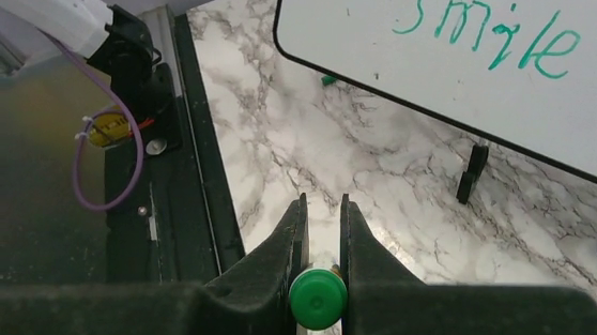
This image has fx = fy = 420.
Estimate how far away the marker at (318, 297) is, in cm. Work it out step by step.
Real size ≈ 1.1 cm
Endpoints: (315, 269), (322, 329)
Apparent size = √((322 - 315)² + (329 - 269)²) = 60 px
Depth = focal length × real size / apparent size = 420 × 1.1 / 60 = 7.7 cm
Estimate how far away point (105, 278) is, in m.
0.478
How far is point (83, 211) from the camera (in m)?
0.543
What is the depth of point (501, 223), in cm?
44.6
